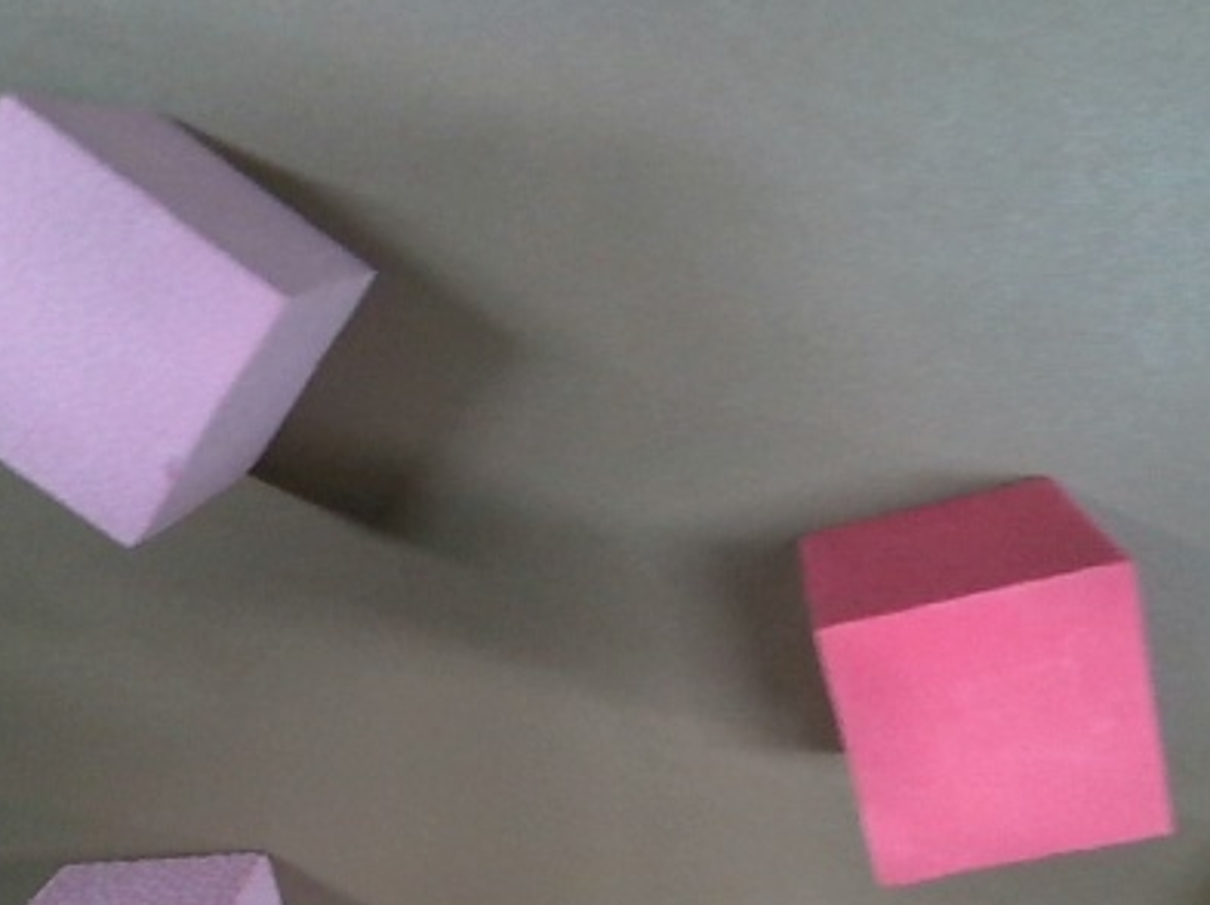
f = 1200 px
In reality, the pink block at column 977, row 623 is 5.8 centimetres wide.
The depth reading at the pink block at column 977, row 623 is 22.3 centimetres.
